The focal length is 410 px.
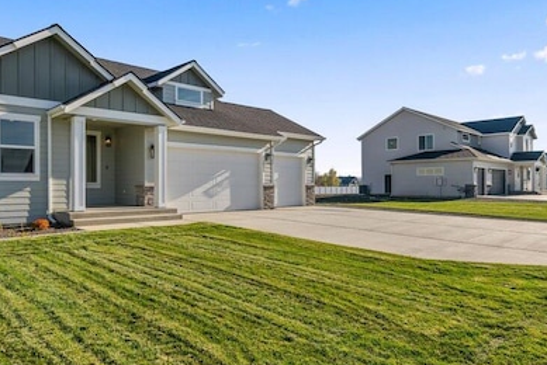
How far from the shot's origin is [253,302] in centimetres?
497

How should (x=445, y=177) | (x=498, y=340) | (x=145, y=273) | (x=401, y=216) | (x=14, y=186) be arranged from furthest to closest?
(x=445, y=177), (x=401, y=216), (x=14, y=186), (x=145, y=273), (x=498, y=340)

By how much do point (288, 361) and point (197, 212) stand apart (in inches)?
469

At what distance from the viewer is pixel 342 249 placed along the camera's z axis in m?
8.21

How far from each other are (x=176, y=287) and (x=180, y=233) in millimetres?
4150

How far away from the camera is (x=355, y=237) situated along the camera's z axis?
386 inches

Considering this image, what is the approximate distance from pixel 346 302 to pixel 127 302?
8.71 ft

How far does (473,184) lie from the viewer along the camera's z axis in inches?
1180

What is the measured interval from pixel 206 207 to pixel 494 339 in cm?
1231

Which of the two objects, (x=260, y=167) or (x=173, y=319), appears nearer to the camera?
(x=173, y=319)

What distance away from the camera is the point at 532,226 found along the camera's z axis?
12754 mm

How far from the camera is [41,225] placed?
9.67m

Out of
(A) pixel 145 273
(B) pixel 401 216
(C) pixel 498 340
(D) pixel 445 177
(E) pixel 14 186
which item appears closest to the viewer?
(C) pixel 498 340

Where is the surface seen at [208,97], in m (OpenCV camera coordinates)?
(-2.89, -3.76, 17.87)

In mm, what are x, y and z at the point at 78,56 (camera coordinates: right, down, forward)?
(-5551, -3562, 11275)

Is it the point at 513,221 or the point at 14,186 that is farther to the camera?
the point at 513,221

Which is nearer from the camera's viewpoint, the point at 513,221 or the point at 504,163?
the point at 513,221

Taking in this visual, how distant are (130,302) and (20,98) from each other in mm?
8008

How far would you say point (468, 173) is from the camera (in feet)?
98.9

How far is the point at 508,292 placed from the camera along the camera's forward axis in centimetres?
562

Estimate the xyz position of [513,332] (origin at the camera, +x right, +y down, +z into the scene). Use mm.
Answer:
(2450, 1531, 4297)

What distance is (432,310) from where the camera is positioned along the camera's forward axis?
190 inches

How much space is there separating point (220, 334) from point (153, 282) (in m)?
2.01
